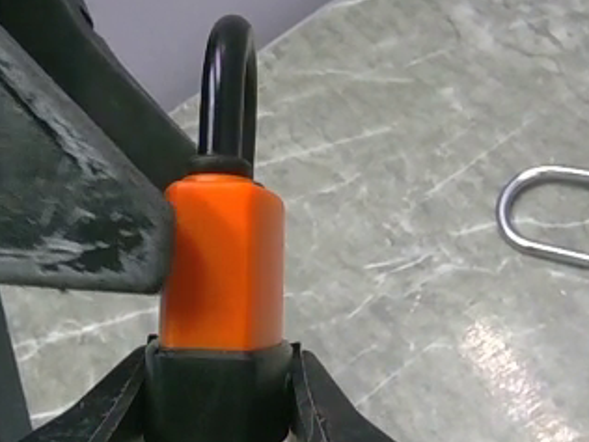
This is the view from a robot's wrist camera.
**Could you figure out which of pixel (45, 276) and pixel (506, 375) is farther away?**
pixel (506, 375)

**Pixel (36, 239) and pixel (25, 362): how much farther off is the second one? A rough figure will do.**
roughly 16in

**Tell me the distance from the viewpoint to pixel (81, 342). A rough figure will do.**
roughly 20in

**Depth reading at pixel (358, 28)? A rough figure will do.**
roughly 22in

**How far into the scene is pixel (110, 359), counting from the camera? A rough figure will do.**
roughly 19in

